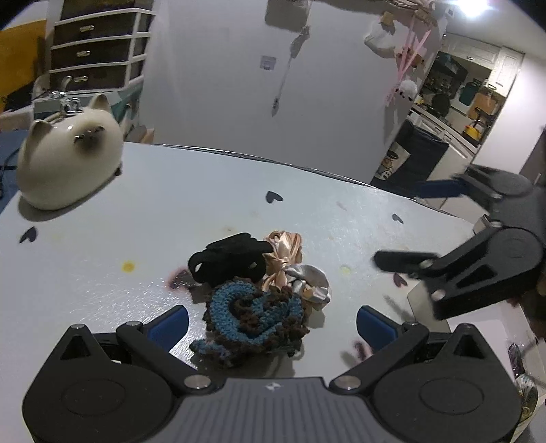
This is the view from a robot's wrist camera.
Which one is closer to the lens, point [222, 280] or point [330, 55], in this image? point [222, 280]
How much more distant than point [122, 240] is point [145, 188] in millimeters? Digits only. 67
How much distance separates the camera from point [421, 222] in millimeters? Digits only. 493
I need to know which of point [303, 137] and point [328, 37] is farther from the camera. point [303, 137]
